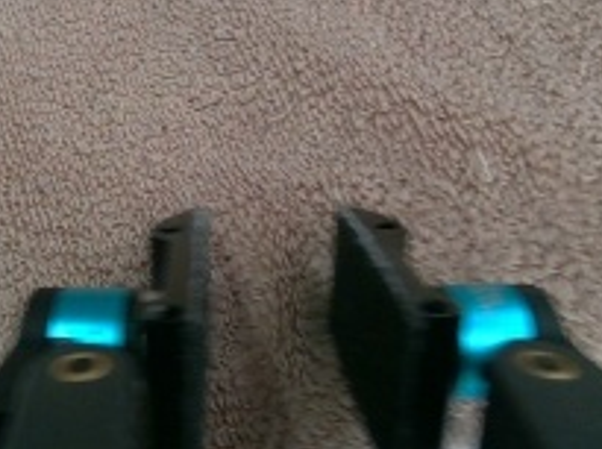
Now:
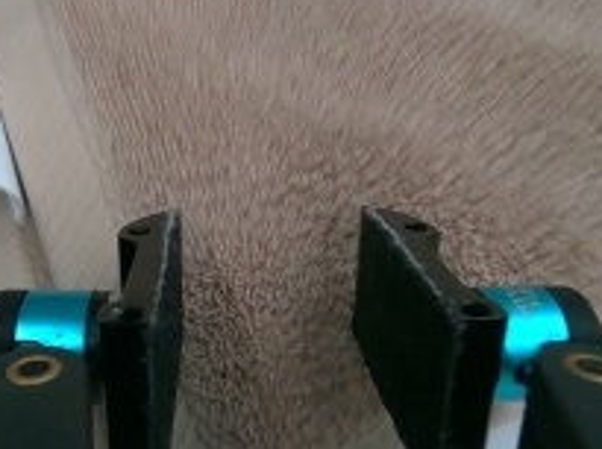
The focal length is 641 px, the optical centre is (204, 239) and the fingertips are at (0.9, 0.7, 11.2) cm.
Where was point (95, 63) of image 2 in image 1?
out of view
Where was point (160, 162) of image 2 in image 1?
[18, 210]
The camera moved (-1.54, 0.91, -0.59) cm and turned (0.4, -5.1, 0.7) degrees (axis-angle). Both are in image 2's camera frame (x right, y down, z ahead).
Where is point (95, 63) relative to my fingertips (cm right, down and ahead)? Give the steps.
In image 1: out of view, so can't triangulate
Depth by eye ≈ 16.6 cm
Right of the camera = (x - centre x) * depth / focal length = (95 - 204) * 16.6 / 641 = -2.8 cm
Down from the camera = (y - centre y) * depth / focal length = (63 - 239) * 16.6 / 641 = -4.6 cm
From the fingertips = (right, down, depth) - fingertips = (-2.8, -4.6, 16.6) - (0.9, 0.7, 11.2) = (-3.7, -5.3, 5.4) cm
Would closing now pinch that exact spot? no
